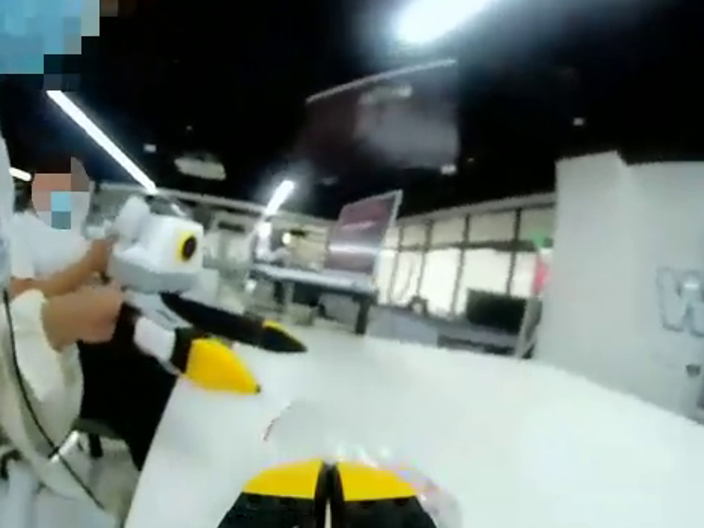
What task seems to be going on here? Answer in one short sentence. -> People seem to be operating or demonstrating hand-held grippers at a table.
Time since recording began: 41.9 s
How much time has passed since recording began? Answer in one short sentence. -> 41.9 seconds have passed since recording began.
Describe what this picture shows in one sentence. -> A blurry, tilted wide-angle view shows black and yellow gripper tips over a white surface, with a person in a face mask and a white device with yellow and black tips on the left, in a large room with a dark ceiling and bright strip lights.
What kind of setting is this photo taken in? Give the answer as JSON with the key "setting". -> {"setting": "indoor office or lab-like room"}
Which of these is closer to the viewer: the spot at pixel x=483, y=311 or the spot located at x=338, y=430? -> The spot located at x=338, y=430
